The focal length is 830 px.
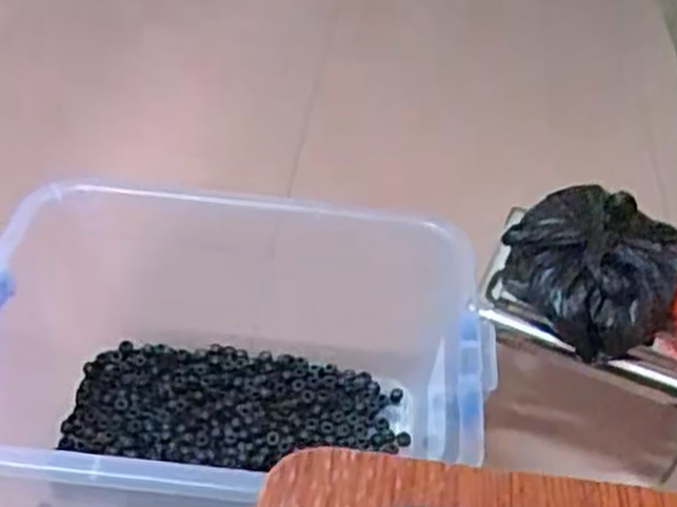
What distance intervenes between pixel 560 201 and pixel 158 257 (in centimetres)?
68.6

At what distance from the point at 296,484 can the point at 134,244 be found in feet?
3.45

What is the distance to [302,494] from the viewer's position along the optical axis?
0.36m

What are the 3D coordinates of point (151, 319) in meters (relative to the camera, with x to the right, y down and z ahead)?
(-0.321, 0.113, 1.429)

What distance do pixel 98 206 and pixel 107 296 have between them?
16.2cm

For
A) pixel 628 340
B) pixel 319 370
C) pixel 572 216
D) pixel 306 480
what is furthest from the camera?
pixel 319 370

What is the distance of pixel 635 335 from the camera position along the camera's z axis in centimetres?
81.6

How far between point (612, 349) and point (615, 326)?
0.093 ft

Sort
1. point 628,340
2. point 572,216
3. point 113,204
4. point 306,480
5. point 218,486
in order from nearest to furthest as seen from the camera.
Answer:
point 306,480 < point 218,486 < point 628,340 < point 572,216 < point 113,204

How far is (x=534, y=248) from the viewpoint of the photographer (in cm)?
90.7

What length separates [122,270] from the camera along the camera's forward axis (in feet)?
4.54

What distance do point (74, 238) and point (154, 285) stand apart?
149mm

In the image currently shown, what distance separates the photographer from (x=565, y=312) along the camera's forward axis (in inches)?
33.14

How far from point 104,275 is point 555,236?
2.645ft

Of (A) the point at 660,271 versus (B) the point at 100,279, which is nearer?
(A) the point at 660,271

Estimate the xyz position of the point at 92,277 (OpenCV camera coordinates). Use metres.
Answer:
(-0.411, 0.040, 1.397)

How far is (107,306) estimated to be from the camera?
55.67 inches

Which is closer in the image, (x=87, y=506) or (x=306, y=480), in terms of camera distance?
(x=306, y=480)

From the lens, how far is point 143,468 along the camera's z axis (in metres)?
0.64

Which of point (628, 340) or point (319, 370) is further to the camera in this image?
point (319, 370)

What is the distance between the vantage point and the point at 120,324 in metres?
1.42

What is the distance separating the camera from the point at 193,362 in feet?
3.31

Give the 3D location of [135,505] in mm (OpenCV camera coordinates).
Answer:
(-214, 266, 880)
